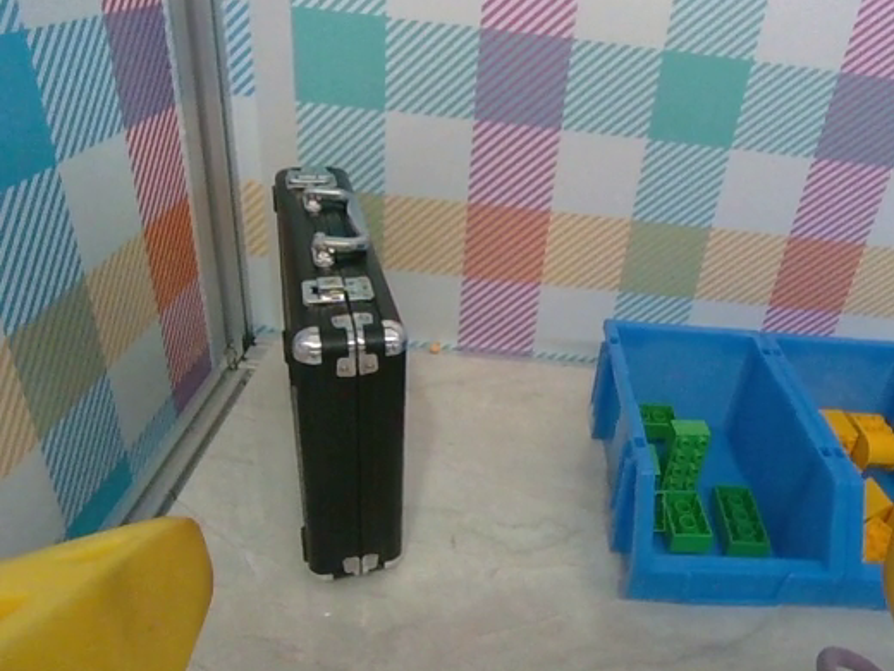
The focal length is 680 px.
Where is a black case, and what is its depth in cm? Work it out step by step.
Pixel: (344, 382)
Edge pixels: (289, 374), (404, 364)
Size in the image = sqrt((404 - 289)^2 + (374 - 364)^2) = 115 px
Actual size: about 6.5 cm
Distance from the camera = focal length * actual size / size in the image = 680 * 6.5 / 115 = 38.4 cm
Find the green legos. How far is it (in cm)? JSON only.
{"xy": [686, 522], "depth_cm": 55.0}
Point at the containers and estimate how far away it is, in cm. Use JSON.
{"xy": [740, 580], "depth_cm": 47.5}
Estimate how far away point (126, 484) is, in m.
0.588
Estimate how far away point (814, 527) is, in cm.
49.5
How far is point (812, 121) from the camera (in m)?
0.677
